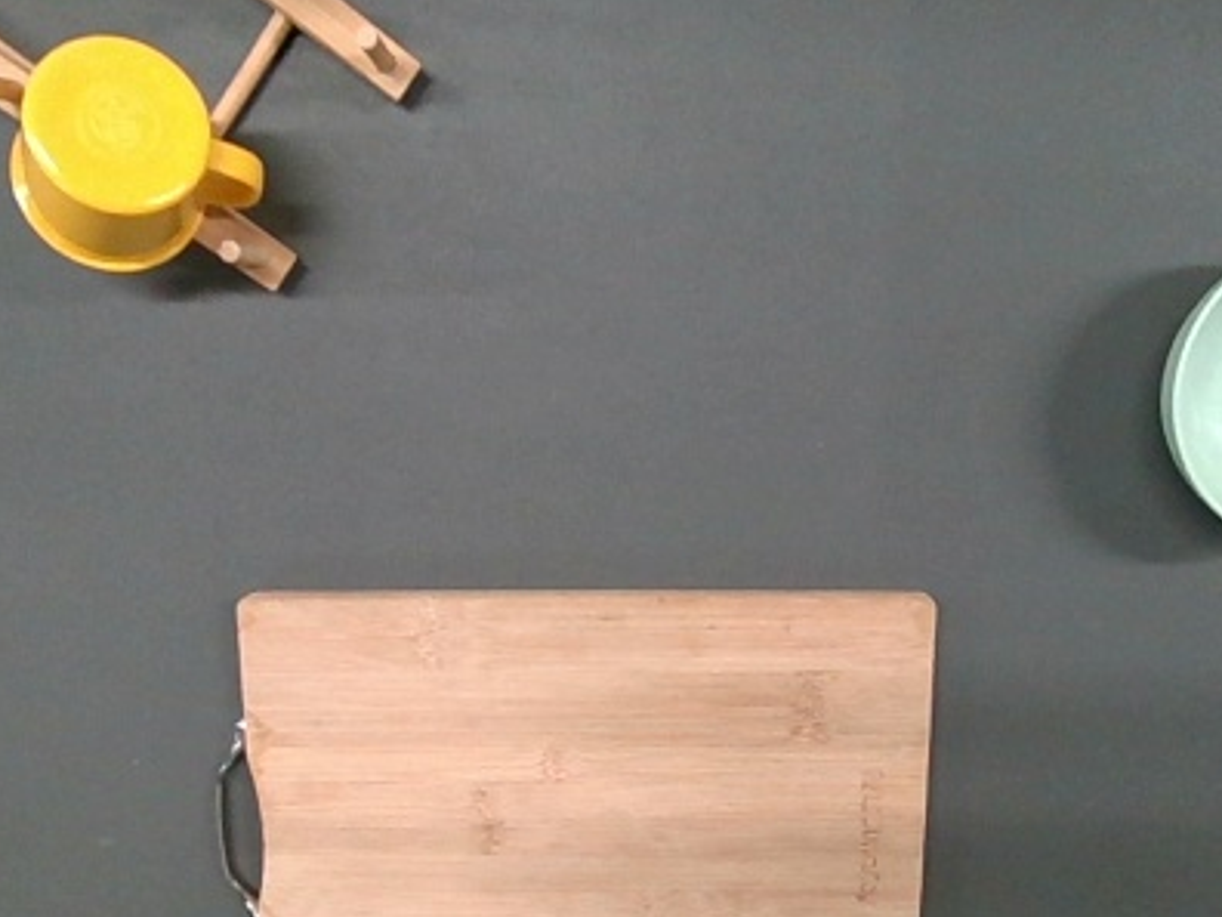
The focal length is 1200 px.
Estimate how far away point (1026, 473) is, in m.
0.56
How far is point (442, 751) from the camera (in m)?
0.58
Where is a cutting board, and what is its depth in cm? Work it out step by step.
Pixel: (575, 822)
Edge pixels: (263, 824), (924, 824)
Size in the image = 924 - 263 = 661 px
Physical size: about 32.3 cm
Distance from the camera = focal length * physical size / size in the image = 1200 * 32.3 / 661 = 58.6 cm
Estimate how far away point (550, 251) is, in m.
0.54
